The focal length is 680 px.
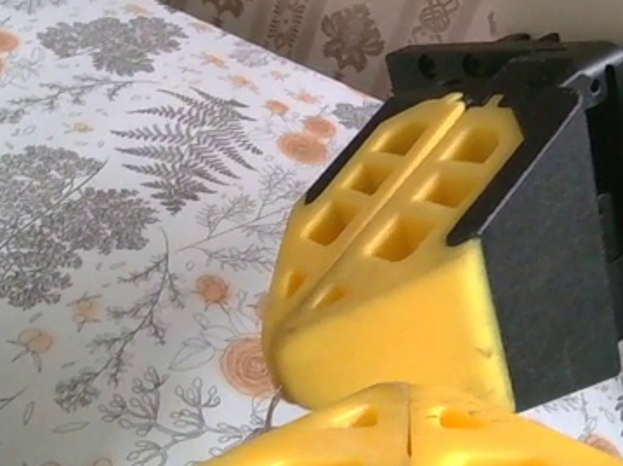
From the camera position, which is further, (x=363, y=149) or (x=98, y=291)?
(x=98, y=291)

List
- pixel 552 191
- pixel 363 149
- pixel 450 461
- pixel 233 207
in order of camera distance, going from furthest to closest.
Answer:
pixel 233 207 → pixel 363 149 → pixel 552 191 → pixel 450 461

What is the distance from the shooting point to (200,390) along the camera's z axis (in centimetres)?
34.3

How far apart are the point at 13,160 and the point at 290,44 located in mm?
352

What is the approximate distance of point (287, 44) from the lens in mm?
705

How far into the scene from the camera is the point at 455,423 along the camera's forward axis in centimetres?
8.1

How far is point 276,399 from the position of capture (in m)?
0.346

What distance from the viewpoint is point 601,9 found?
0.456 feet

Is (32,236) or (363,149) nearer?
(363,149)

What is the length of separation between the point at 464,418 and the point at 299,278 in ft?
0.166

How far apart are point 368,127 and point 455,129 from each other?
0.025 meters

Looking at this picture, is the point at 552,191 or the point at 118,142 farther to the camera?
the point at 118,142

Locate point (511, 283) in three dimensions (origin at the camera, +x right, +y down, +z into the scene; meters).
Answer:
(0.033, 0.008, 0.110)

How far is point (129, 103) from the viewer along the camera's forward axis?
0.510 m

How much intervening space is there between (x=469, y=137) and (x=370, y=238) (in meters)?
0.028

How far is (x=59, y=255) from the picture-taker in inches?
15.09

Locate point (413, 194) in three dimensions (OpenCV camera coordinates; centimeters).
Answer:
(1.9, -0.7, 12.2)

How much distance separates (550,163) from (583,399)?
34.4 centimetres

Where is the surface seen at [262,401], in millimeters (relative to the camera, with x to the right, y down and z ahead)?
(-23, 82, 348)

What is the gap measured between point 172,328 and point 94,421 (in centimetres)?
6.5

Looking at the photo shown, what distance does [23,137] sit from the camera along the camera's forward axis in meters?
0.447

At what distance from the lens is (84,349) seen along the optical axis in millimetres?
343

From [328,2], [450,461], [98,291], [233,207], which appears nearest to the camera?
[450,461]
